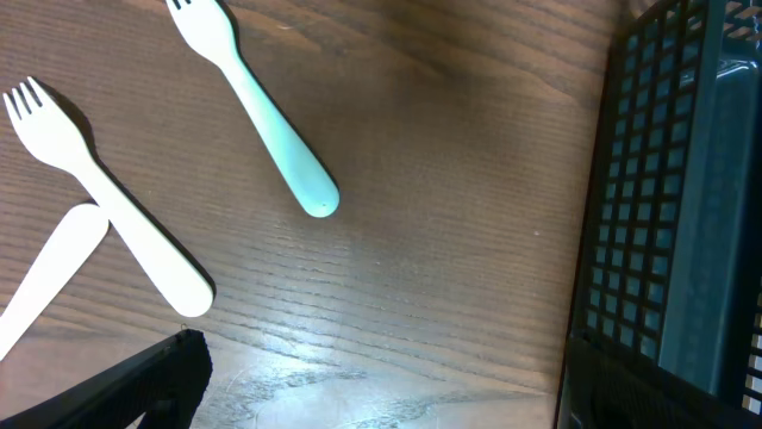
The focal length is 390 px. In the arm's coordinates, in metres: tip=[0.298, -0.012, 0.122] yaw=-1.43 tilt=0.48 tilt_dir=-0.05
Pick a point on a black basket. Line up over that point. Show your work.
Black basket: pixel (668, 309)
Going straight down, the gripper lands at: (358, 276)
Gap right in the picture: about 0.126 m
Gap up in the picture: about -0.002 m
Picture right, in the arm's axes = (cos(yaw), sin(yaw)) = (cos(-1.43), sin(-1.43)) = (0.140, -0.990)
Picture up, in the arm's axes = (-sin(yaw), cos(yaw)) = (0.990, 0.140)
Move = gap right * picture right + gap up * picture up = 0.126 * (0.140, -0.990) + (-0.002) * (0.990, 0.140) = (0.016, -0.125) m
Goal = tip + move = (0.298, -0.012) + (0.016, -0.125) = (0.314, -0.137) m
Distance to move = sqrt(0.016^2 + (-0.125)^2) = 0.126 m
Lined up before moving (within 0.02 m)? 0.126 >= 0.02, so no
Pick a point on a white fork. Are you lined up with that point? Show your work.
White fork: pixel (49, 132)
Going straight down, the gripper lands at: (358, 276)
Gap right in the picture: about -0.168 m
Gap up in the picture: about 0.078 m
Picture right, in the arm's axes = (cos(yaw), sin(yaw)) = (cos(-1.43), sin(-1.43)) = (0.140, -0.990)
Picture up, in the arm's axes = (-sin(yaw), cos(yaw)) = (0.990, 0.140)
Move = gap right * picture right + gap up * picture up = -0.168 * (0.140, -0.990) + 0.078 * (0.990, 0.140) = (0.054, 0.177) m
Goal = tip + move = (0.298, -0.012) + (0.054, 0.177) = (0.352, 0.165) m
Distance to move = sqrt(0.054^2 + 0.177^2) = 0.185 m
Lined up (within 0.02 m)? 0.185 >= 0.02, so no
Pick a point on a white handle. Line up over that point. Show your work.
White handle: pixel (77, 234)
Going straight down, the gripper lands at: (358, 276)
Gap right in the picture: about -0.155 m
Gap up in the picture: about 0.023 m
Picture right, in the arm's axes = (cos(yaw), sin(yaw)) = (cos(-1.43), sin(-1.43)) = (0.140, -0.990)
Picture up, in the arm's axes = (-sin(yaw), cos(yaw)) = (0.990, 0.140)
Move = gap right * picture right + gap up * picture up = -0.155 * (0.140, -0.990) + 0.023 * (0.990, 0.140) = (0.001, 0.157) m
Goal = tip + move = (0.298, -0.012) + (0.001, 0.157) = (0.299, 0.145) m
Distance to move = sqrt(0.001^2 + 0.157^2) = 0.157 m
Lined up before moving (within 0.02 m)? 0.157 >= 0.02, so no
